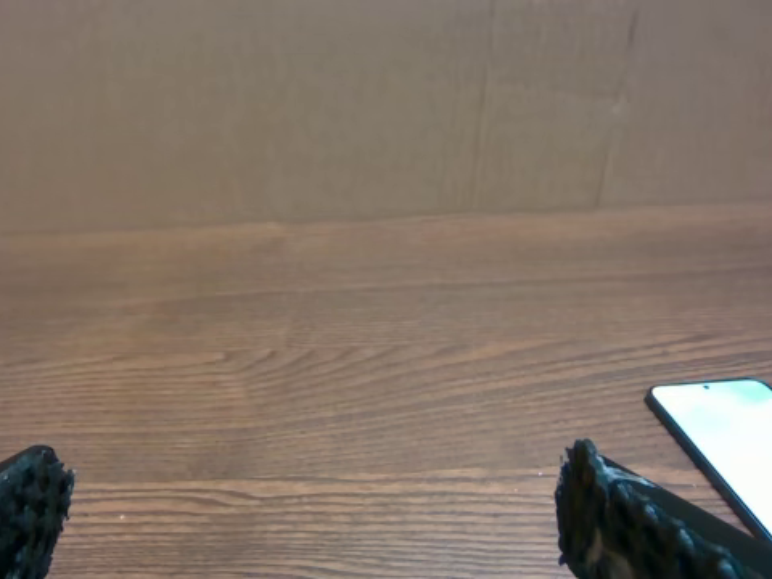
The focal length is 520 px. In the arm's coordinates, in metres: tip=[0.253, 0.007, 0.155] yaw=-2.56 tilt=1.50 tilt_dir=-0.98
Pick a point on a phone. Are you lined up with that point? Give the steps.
Phone: pixel (759, 451)
Where the gripper would land, going straight down: below the image
Offset right in the image ≈ 0.237 m
Offset up in the image ≈ 0.139 m
Image right, in the arm's axes = (cos(yaw), sin(yaw)) = (cos(-2.56), sin(-2.56)) = (-0.836, -0.549)
Image up, in the arm's axes = (-sin(yaw), cos(yaw)) = (0.549, -0.836)
Move = offset right × image right + offset up × image up = 0.237 × (-0.836, -0.549) + 0.139 × (0.549, -0.836) = (-0.122, -0.246) m
New position = tip + move = (0.253, 0.007) + (-0.122, -0.246) = (0.131, -0.239) m
Length of the move = √((-0.122)² + (-0.246)²) = 0.275 m
Lined up (within 0.02 m)? 0.275 ≥ 0.02, so no
